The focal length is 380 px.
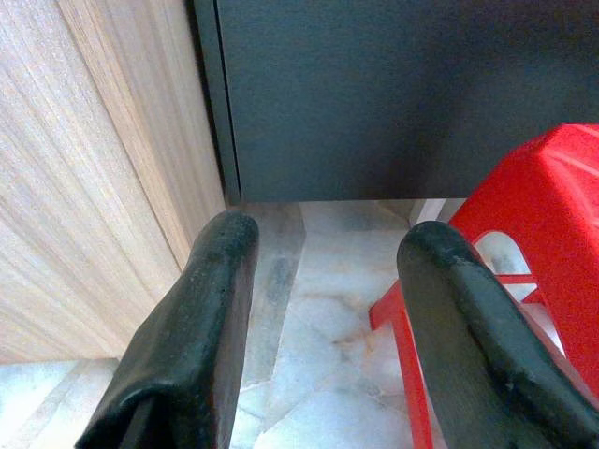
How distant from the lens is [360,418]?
57.6 centimetres

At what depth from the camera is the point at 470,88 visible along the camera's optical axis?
0.392 meters

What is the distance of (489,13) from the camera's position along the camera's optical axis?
330mm

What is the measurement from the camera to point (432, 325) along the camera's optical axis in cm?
8.3

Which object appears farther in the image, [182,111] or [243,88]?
[243,88]

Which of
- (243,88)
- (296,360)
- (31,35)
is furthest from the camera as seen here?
(296,360)

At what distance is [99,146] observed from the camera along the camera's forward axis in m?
0.203

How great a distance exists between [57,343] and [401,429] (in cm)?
49.6

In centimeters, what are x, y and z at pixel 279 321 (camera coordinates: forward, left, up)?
(66.5, 3.8, -17.3)

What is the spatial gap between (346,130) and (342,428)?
1.438 ft

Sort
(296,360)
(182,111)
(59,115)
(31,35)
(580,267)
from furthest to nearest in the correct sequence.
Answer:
1. (296,360)
2. (182,111)
3. (580,267)
4. (59,115)
5. (31,35)

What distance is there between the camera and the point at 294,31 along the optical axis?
33.3 cm

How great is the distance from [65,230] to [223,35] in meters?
0.209

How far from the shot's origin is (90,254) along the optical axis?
29.5 centimetres

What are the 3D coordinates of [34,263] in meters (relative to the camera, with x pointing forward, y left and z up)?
(0.303, 0.215, -0.032)

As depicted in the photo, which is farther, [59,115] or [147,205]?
[147,205]

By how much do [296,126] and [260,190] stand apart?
0.118m

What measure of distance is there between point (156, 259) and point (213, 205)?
5.28 inches

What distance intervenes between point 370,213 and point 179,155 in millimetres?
603

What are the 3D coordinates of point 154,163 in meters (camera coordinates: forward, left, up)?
(0.228, 0.088, 0.036)

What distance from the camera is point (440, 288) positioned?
0.077 m

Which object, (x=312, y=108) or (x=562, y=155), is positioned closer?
(x=562, y=155)

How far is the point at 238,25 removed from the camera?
0.328m
